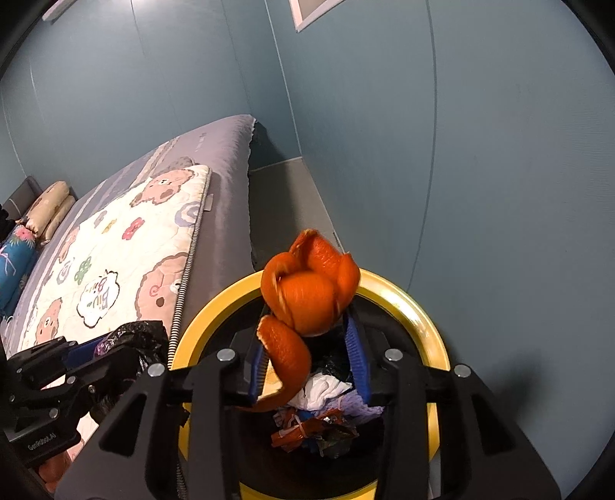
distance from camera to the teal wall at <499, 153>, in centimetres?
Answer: 12.2
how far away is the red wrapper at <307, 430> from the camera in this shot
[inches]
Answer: 10.1
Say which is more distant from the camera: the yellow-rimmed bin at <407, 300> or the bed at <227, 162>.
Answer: bed
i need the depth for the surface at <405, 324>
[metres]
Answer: 0.206
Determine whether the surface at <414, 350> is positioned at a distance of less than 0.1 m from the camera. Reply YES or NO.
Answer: NO
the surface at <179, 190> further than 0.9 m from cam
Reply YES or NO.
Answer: NO
